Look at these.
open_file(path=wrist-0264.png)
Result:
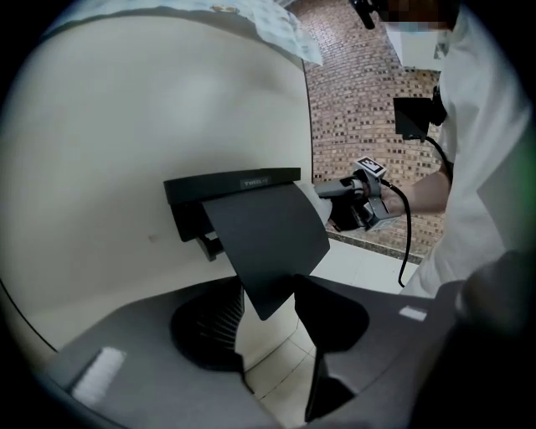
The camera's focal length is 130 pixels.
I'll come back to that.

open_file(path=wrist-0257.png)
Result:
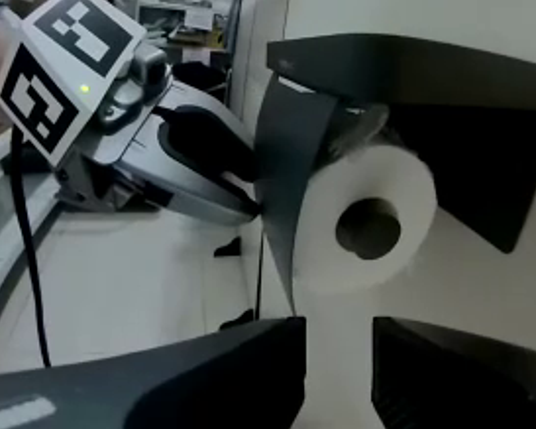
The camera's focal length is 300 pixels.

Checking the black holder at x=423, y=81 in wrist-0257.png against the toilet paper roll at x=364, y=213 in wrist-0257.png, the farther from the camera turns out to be the toilet paper roll.
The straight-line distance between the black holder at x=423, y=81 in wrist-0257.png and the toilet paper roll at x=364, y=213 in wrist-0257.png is 70 mm.
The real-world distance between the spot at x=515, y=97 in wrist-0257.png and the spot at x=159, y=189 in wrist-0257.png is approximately 207 mm.
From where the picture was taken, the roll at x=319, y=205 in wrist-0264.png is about 218 mm away.
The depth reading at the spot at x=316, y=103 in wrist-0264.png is 1589 mm.
